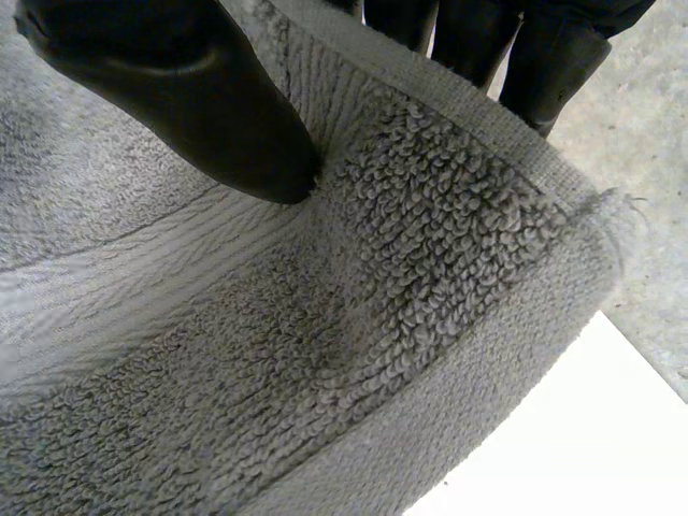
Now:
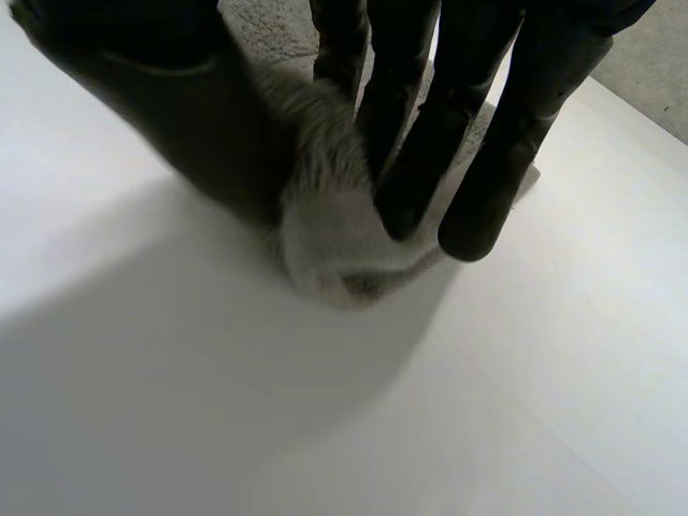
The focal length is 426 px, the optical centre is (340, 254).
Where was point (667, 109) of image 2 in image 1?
[618, 307]
